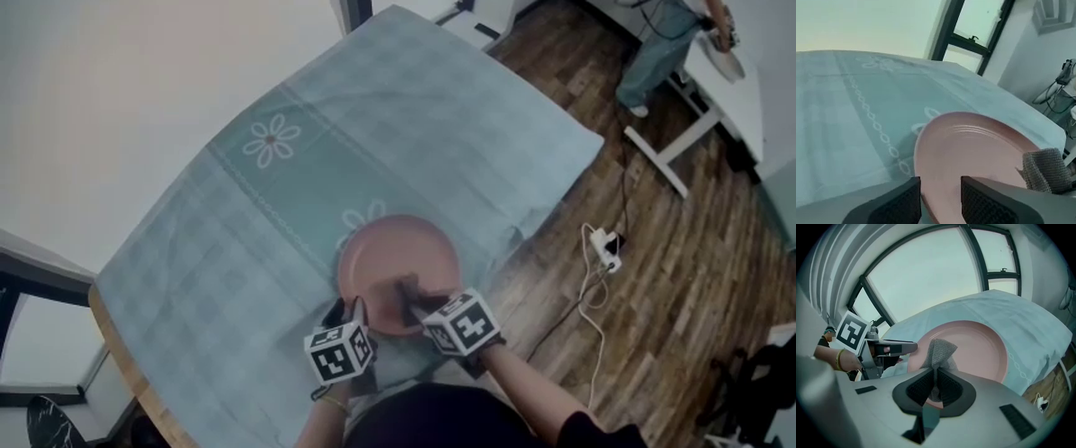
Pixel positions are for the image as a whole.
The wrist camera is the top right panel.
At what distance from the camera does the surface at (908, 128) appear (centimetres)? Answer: 23
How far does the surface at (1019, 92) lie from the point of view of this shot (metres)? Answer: 2.34
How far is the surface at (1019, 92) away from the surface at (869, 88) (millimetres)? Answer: 2702
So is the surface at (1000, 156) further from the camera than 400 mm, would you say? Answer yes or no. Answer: no
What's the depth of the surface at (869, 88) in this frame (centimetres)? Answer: 29
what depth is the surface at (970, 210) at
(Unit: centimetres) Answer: 9
